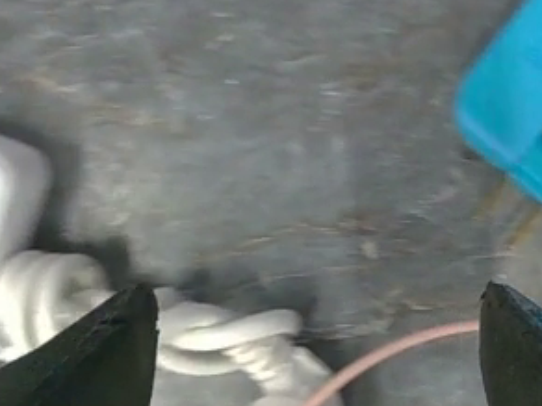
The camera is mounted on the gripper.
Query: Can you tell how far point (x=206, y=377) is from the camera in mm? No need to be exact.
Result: 245
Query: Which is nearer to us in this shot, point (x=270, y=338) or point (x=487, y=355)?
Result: point (x=487, y=355)
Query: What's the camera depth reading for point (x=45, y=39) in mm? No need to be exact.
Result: 243
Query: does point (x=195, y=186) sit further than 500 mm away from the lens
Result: nope
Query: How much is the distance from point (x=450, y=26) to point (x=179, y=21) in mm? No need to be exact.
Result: 78
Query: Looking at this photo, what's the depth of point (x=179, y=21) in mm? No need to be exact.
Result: 236
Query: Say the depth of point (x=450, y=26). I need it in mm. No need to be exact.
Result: 224
